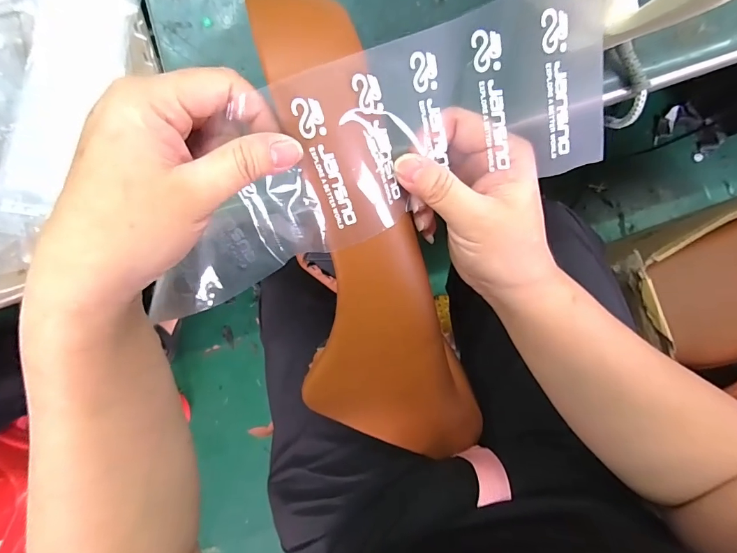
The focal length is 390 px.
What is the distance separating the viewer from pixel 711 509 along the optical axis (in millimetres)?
248

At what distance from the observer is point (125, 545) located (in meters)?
0.200

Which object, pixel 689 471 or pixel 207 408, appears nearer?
pixel 689 471

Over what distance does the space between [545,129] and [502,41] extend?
1.93 inches

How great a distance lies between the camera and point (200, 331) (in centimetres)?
111.5

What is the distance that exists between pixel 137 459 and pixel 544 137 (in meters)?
0.271

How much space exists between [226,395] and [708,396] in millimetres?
1076

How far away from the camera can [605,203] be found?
1033 millimetres

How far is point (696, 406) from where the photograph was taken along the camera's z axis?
0.858ft

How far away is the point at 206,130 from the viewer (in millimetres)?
184

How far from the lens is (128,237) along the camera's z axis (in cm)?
14.8

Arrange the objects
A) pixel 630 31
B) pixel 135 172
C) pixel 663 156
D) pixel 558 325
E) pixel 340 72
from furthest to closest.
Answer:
pixel 663 156, pixel 630 31, pixel 558 325, pixel 340 72, pixel 135 172

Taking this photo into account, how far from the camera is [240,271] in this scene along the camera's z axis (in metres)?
0.215

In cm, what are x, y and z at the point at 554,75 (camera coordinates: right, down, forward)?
(9.2, -10.0, 19.5)

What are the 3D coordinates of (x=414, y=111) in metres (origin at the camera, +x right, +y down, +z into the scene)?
(0.024, -0.087, 0.203)

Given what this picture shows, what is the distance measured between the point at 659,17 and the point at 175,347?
1213 mm

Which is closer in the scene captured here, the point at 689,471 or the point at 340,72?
the point at 340,72

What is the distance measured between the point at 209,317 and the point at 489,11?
1.083 m

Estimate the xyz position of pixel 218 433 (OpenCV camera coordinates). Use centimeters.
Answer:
(-42.3, 43.8, 108.7)

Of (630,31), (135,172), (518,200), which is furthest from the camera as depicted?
(630,31)

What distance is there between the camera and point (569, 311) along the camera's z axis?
0.792ft

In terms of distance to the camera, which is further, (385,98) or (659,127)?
(659,127)

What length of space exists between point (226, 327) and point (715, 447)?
105.2cm
